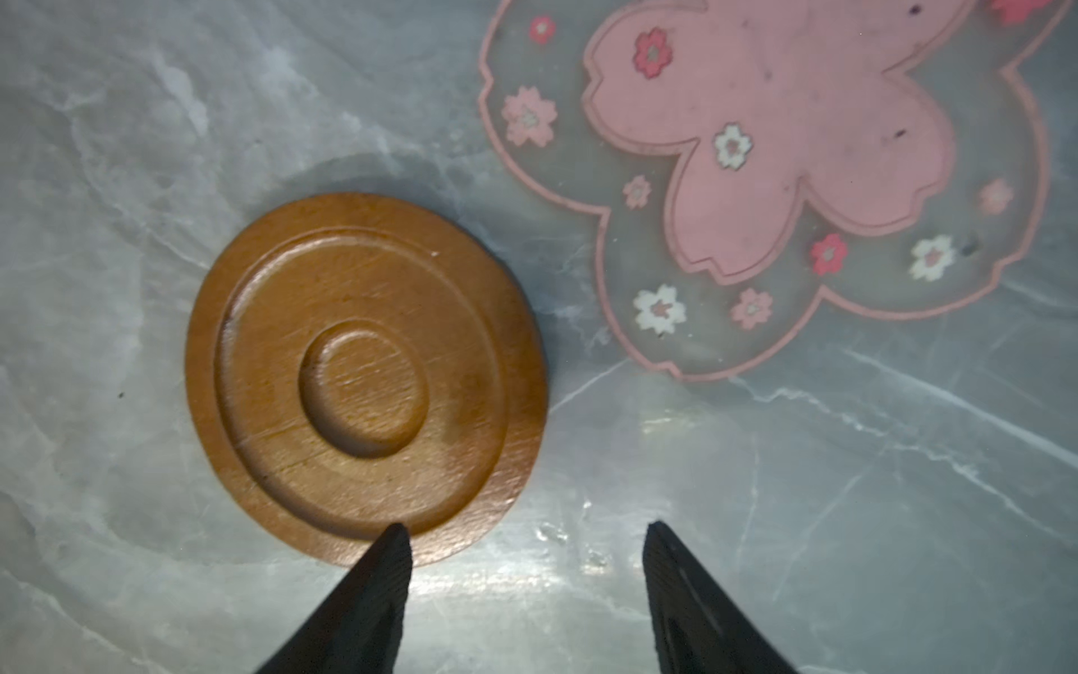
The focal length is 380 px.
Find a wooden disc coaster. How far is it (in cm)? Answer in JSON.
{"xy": [361, 378], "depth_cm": 11.7}
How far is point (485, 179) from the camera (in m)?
0.11
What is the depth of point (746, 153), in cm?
10.4
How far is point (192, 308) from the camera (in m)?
0.12
